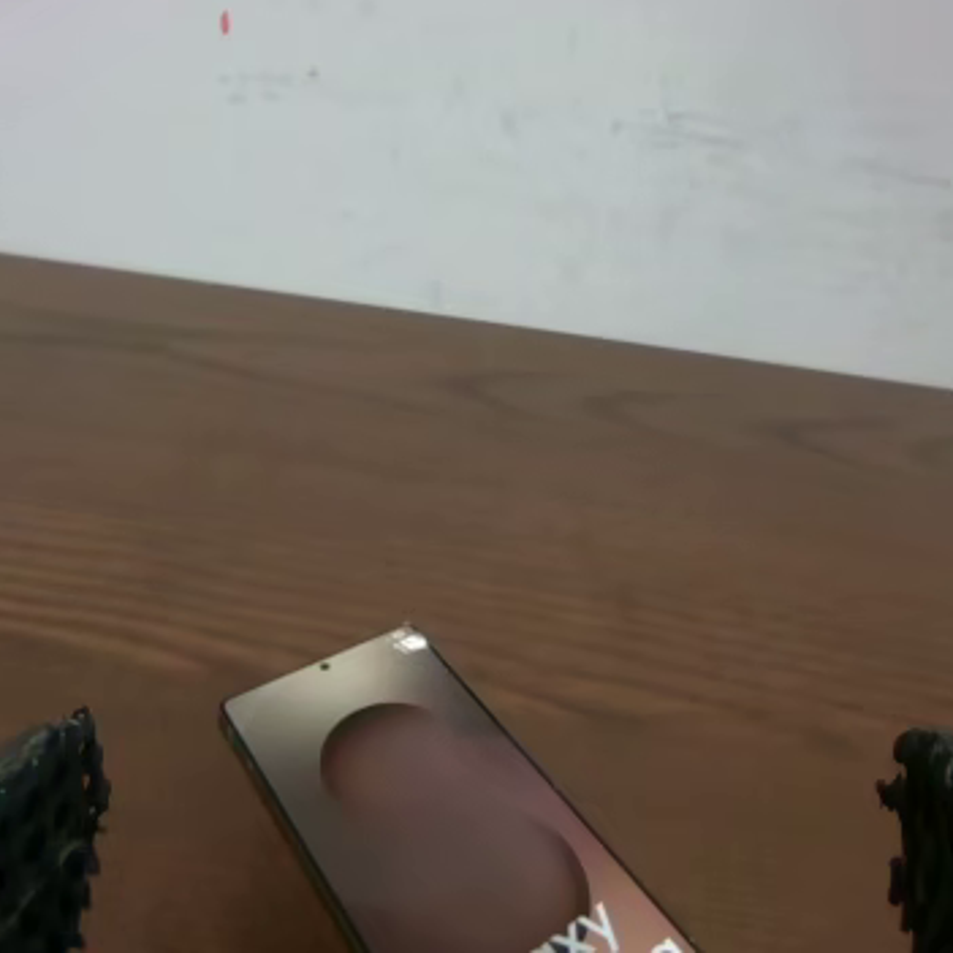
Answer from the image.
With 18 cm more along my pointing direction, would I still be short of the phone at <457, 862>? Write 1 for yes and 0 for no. 0
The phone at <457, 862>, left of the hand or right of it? left
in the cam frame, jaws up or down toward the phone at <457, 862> down
